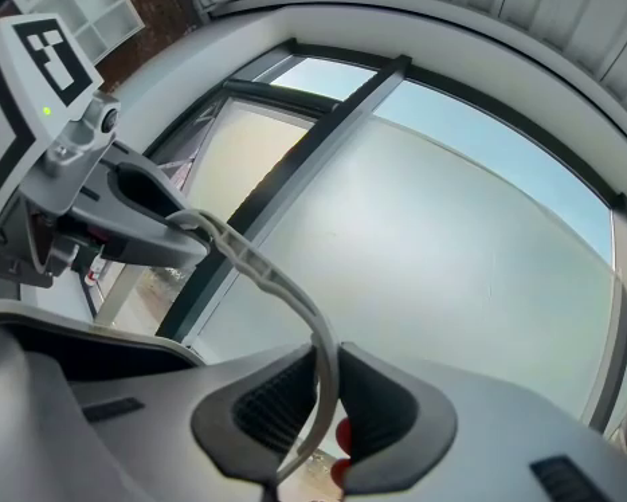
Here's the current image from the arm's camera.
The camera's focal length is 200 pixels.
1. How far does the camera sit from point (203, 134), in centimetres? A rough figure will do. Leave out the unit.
113
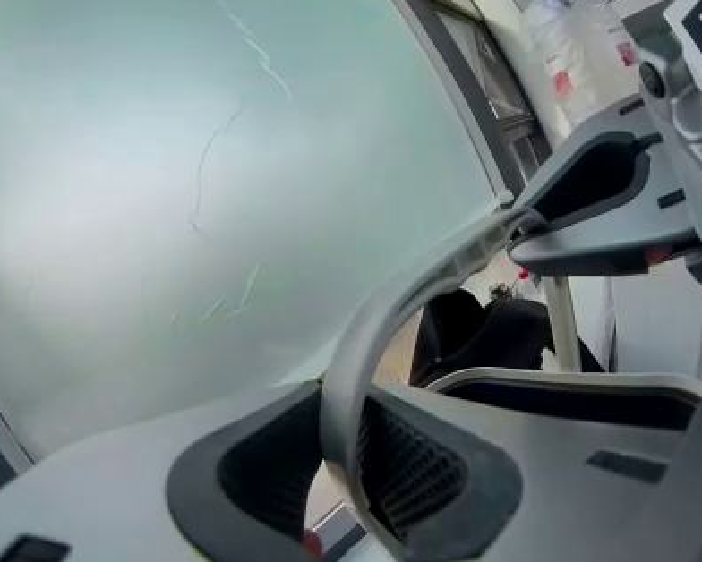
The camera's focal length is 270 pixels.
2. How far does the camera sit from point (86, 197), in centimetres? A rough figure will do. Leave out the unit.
32
